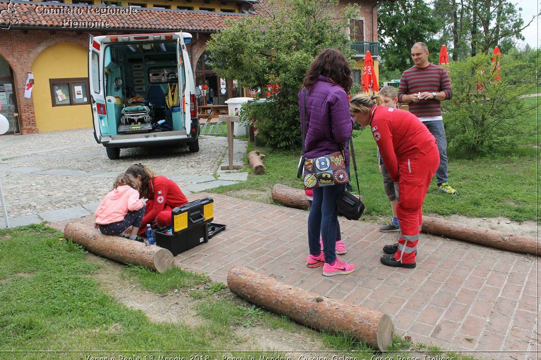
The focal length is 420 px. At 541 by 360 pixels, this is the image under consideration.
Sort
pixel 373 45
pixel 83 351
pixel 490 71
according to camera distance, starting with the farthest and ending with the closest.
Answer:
pixel 373 45 → pixel 490 71 → pixel 83 351

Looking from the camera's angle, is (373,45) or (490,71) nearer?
(490,71)

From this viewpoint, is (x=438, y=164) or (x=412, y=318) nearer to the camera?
(x=412, y=318)

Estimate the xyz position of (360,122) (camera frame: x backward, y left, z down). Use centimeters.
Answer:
(-371, -79, -50)

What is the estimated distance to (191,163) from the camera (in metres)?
9.43

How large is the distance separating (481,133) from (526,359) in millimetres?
6483

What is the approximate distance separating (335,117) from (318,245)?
125 centimetres

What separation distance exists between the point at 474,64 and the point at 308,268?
6.11 m

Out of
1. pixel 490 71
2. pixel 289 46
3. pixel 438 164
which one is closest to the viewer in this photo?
pixel 438 164

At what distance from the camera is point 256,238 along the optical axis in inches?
190

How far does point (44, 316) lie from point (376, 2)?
3231 cm

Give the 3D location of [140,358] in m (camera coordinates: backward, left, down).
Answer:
(-2.59, 0.79, 1.09)

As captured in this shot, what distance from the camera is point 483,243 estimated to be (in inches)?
172

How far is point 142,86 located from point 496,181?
9.82 meters

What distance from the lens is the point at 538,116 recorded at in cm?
777

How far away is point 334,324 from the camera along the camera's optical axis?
2801mm

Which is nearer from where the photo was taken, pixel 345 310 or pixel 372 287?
pixel 345 310

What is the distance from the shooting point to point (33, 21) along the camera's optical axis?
1713 cm

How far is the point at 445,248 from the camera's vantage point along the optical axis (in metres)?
4.35

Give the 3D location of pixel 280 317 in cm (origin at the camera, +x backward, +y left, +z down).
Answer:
(-314, -7, 102)

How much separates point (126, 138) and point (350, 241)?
22.5 feet

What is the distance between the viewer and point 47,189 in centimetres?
733

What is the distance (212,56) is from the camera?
35.4 feet
